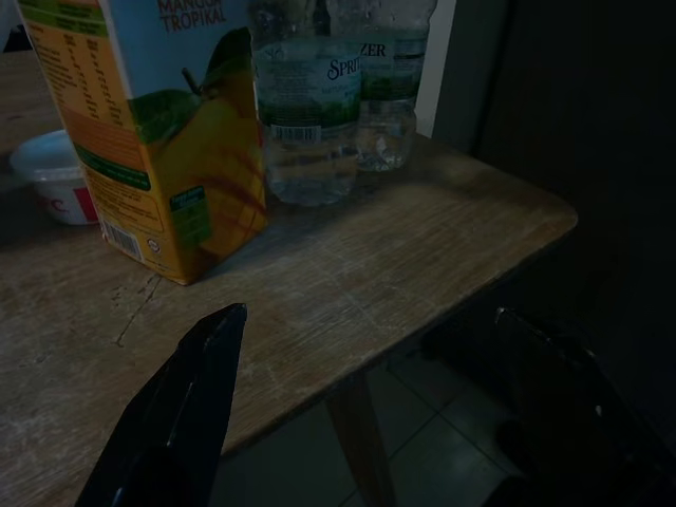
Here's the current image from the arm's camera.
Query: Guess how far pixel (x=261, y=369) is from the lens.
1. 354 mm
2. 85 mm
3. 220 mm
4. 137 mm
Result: 3. 220 mm
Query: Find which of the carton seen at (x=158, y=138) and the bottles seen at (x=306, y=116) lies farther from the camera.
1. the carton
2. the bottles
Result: 2. the bottles
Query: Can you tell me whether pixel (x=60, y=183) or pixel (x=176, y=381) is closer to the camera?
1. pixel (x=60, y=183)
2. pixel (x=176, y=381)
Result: 2. pixel (x=176, y=381)
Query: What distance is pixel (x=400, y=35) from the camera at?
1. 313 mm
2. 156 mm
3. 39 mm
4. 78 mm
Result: 1. 313 mm
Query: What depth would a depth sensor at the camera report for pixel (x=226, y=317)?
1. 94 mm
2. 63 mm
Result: 1. 94 mm
